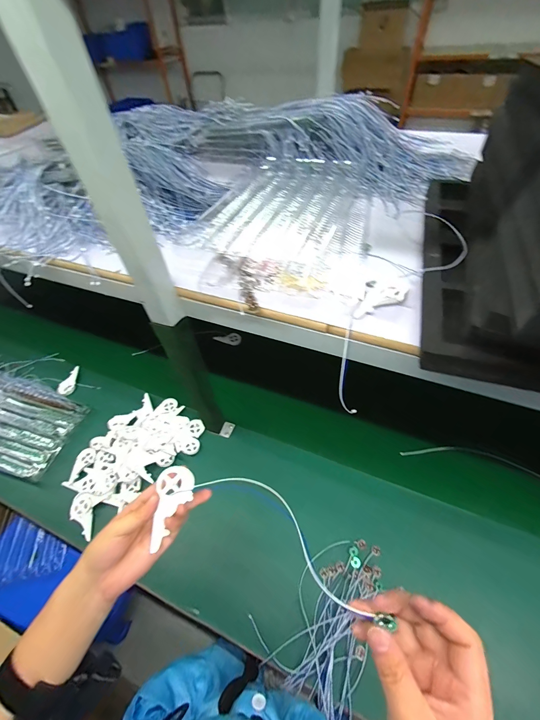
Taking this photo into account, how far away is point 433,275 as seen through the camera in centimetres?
42.9

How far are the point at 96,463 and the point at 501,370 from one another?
850 millimetres

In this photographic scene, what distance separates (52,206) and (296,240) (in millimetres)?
485

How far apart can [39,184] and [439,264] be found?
710 millimetres

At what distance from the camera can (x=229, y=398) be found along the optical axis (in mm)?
841

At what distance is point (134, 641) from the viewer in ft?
3.62

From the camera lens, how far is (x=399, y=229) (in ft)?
1.85

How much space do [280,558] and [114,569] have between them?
0.38 metres

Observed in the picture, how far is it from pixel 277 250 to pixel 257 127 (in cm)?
49.4

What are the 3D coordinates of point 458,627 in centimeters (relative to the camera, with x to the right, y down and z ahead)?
(14.1, 20.1, 22.7)

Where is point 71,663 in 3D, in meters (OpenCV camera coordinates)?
(-0.207, 0.317, 0.316)

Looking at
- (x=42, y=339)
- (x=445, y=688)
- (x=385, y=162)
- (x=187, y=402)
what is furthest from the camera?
(x=42, y=339)

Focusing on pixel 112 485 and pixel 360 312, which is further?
pixel 112 485

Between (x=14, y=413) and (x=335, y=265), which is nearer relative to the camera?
(x=335, y=265)

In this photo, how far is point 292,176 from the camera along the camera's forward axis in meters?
0.65

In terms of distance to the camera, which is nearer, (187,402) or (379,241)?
(379,241)

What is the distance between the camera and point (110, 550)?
1.108 feet

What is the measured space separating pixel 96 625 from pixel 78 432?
0.59 meters

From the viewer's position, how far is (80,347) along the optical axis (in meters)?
1.72

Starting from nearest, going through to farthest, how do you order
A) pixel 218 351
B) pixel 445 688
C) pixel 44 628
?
pixel 445 688 → pixel 44 628 → pixel 218 351

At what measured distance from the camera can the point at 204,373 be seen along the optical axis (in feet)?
2.66

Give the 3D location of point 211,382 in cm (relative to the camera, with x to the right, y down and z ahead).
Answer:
(-15.8, 6.2, 82.3)

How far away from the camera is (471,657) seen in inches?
8.50
